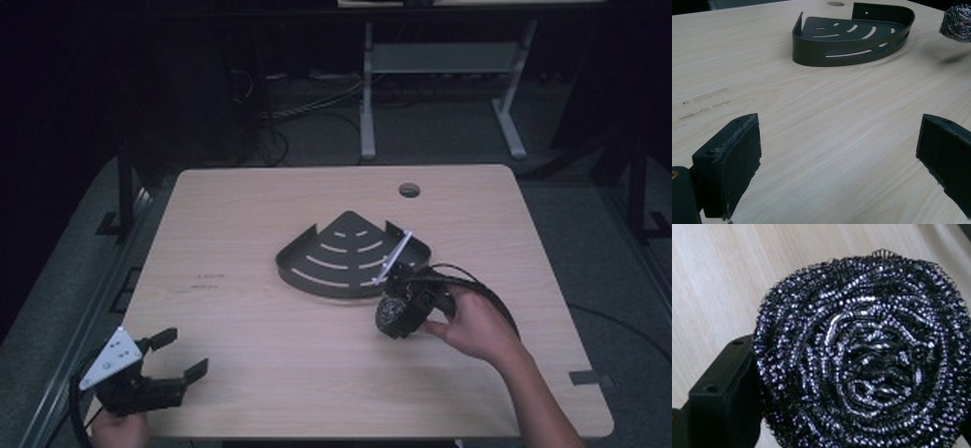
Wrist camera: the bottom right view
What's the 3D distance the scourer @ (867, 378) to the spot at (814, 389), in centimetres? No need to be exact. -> Straight line: 1cm.
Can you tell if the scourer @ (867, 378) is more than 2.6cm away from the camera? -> Yes.
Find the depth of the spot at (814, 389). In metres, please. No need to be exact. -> Its depth is about 0.07m.
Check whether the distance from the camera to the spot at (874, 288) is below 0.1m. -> Yes.
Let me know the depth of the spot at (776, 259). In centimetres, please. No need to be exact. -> I'd estimate 16cm.
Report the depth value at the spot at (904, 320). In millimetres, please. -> About 64mm.
